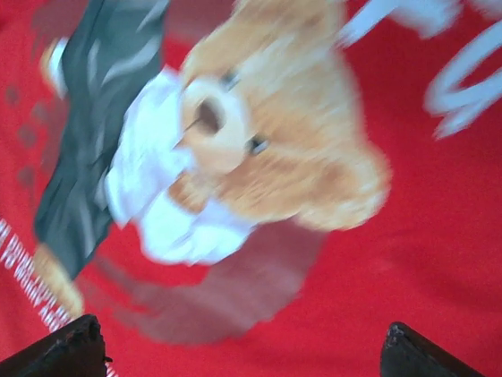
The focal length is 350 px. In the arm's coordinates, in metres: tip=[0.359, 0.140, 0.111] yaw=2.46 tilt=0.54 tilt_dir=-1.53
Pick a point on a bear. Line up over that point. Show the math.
Bear: at (279, 149)
Spot straight below the gripper: (314, 258)
Gap right in the image ≈ -0.019 m
Gap up in the image ≈ 0.058 m
Image right, in the arm's axes = (cos(yaw), sin(yaw)) = (cos(2.46), sin(2.46)) = (-0.777, 0.630)
Image up, in the arm's axes = (-sin(yaw), cos(yaw)) = (-0.630, -0.777)
Move = gap right × image right + gap up × image up = -0.019 × (-0.777, 0.630) + 0.058 × (-0.630, -0.777) = (-0.022, -0.057) m
Goal = tip + move = (0.359, 0.140) + (-0.022, -0.057) = (0.337, 0.083) m
Distance to move = √((-0.022)² + (-0.057)²) = 0.061 m
Already lined up (within 0.02 m)? 0.061 ≥ 0.02, so no
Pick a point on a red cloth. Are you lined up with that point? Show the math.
Red cloth: at (434, 264)
Spot straight below the gripper: (314, 258)
Gap right in the image ≈ 0.058 m
Gap up in the image ≈ 0.000 m
Image right, in the arm's axes = (cos(yaw), sin(yaw)) = (cos(2.46), sin(2.46)) = (-0.777, 0.630)
Image up, in the arm's axes = (-sin(yaw), cos(yaw)) = (-0.630, -0.777)
Move = gap right × image right + gap up × image up = 0.058 × (-0.777, 0.630) + 0.000 × (-0.630, -0.777) = (-0.045, 0.037) m
Goal = tip + move = (0.359, 0.140) + (-0.045, 0.037) = (0.314, 0.177) m
Distance to move = √((-0.045)² + 0.037²) = 0.058 m
Lined up (within 0.02 m)? 0.058 ≥ 0.02, so no
